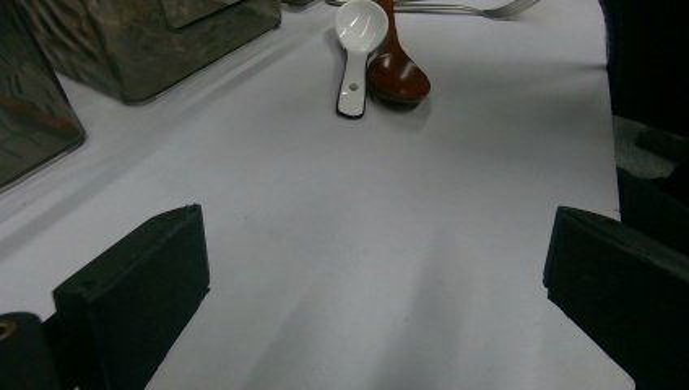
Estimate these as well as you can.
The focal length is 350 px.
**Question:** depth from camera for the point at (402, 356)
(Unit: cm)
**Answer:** 12.7

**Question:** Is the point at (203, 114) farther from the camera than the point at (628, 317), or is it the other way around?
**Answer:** point at (203, 114)

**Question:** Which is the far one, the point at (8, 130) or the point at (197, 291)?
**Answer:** point at (8, 130)

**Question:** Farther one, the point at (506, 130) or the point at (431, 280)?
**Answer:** point at (506, 130)

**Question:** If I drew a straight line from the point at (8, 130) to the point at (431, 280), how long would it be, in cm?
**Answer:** 18.8

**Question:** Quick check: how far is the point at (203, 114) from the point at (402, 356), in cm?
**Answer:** 16.6

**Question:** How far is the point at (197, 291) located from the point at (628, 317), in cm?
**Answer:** 8.7

